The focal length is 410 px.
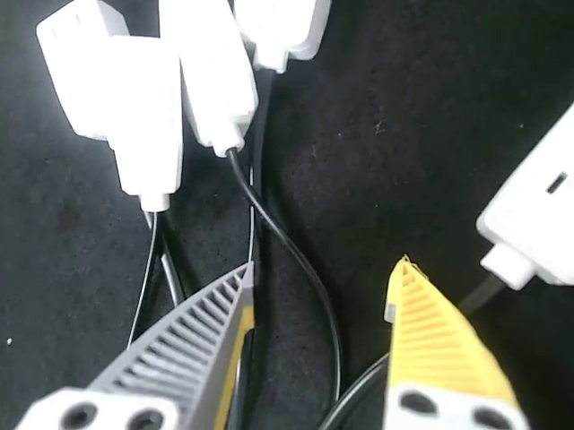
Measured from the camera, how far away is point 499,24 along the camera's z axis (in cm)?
13.1

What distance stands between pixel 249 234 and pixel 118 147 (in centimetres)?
5.5

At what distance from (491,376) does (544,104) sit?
0.290 ft

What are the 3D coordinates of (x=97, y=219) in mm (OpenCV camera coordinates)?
(-76, 4, 173)

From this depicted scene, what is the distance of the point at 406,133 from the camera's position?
0.136 meters

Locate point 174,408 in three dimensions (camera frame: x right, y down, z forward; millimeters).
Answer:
(-18, 35, 72)

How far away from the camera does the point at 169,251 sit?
0.525 ft

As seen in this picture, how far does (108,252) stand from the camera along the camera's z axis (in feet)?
0.556

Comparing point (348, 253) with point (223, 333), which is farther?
point (348, 253)

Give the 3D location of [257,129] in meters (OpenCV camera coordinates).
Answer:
(-0.007, -0.030, 0.151)

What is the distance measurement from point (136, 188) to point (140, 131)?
2.0cm

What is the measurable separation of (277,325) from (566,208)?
9.3 centimetres

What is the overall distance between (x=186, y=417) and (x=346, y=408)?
0.246 ft

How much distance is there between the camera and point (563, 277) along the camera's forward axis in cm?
10.4

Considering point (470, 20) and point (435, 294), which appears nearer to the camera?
point (435, 294)

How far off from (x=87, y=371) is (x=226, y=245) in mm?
79

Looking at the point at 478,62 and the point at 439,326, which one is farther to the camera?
the point at 478,62

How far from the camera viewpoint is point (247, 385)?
0.470ft

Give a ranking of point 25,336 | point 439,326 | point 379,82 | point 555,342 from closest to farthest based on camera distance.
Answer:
1. point 439,326
2. point 555,342
3. point 379,82
4. point 25,336

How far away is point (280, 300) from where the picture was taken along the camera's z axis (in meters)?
0.144

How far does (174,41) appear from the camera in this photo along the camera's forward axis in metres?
0.134

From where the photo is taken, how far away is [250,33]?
138 mm

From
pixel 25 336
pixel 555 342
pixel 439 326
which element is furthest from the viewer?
pixel 25 336
